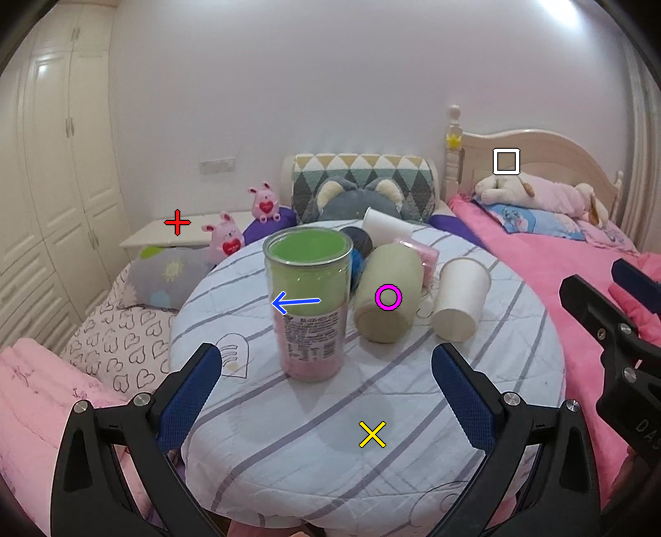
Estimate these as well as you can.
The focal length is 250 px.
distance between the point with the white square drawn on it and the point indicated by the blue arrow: 1449 millimeters
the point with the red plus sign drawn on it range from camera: 1368 millimeters
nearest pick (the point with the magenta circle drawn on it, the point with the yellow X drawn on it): the point with the yellow X drawn on it
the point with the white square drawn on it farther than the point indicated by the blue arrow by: 828 millimeters
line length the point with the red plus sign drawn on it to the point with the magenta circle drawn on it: 1526 millimeters
